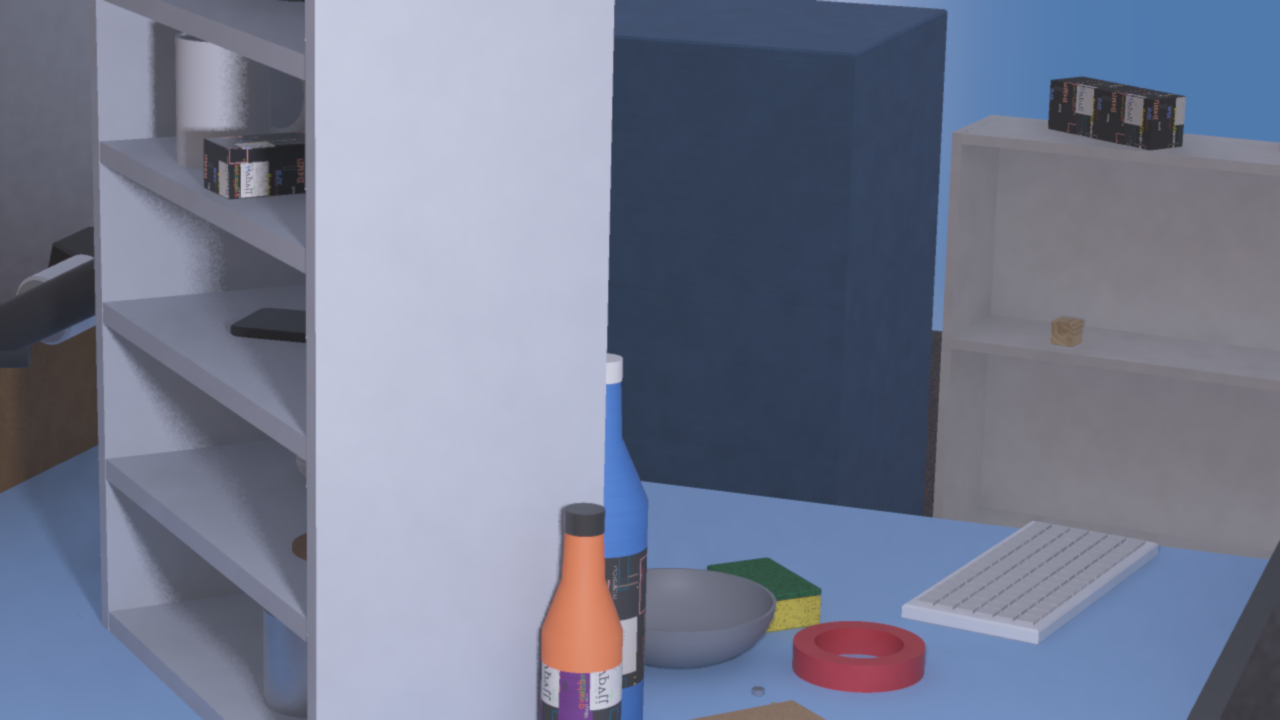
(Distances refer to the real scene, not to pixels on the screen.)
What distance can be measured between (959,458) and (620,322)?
0.77 metres

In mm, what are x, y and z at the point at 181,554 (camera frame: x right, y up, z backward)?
(-398, -169, -2629)

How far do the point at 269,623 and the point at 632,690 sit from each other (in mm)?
291

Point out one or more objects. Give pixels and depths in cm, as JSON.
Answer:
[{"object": "keyboard", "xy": [1031, 582], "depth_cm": 274.9}, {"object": "bowl", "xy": [704, 610], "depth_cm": 264.6}]

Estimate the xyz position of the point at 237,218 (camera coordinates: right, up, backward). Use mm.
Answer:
(-297, 104, -2236)

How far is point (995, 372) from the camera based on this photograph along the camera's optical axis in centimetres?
454.7

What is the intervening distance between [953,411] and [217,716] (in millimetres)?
2201

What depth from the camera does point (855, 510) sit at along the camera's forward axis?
3011 millimetres

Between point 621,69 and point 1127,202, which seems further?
point 621,69

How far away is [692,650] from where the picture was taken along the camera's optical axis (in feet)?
8.23

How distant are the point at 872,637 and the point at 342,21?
0.81 m

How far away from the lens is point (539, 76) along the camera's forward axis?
2.15 m

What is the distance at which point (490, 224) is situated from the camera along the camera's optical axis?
7.099 ft

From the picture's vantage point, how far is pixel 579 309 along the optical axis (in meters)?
2.21

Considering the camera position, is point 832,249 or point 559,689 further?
point 832,249

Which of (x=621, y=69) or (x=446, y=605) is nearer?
(x=446, y=605)

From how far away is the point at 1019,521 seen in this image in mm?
4535

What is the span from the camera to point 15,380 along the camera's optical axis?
3.00 metres
